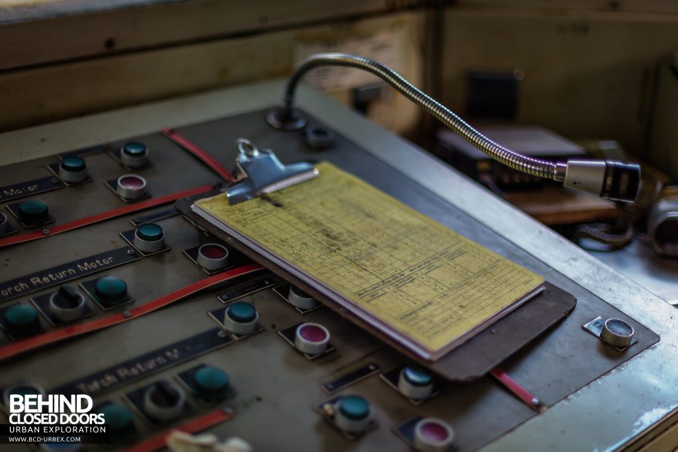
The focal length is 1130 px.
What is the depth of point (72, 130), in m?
1.183
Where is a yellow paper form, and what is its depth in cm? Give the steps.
Pixel: (380, 254)
Opposite edges: (201, 200), (508, 306)
Size in pixels = √((508 − 201)² + (306 − 200)²) = 325 px
Physical size ≈ 29.5 cm
Distance from the camera = focal length × physical size ÷ size in pixels = 1130 × 29.5 ÷ 325 = 102.6 cm
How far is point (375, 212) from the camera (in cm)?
109.9
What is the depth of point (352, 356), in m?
0.943
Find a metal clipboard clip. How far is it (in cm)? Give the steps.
Pixel: (264, 173)
Opposite edges: (228, 188), (316, 169)
Size in pixels = √((316 − 228)² + (188 − 169)²) = 90 px
Physical size ≈ 8.9 cm
Distance from the camera = focal length × physical size ÷ size in pixels = 1130 × 8.9 ÷ 90 = 111.7 cm
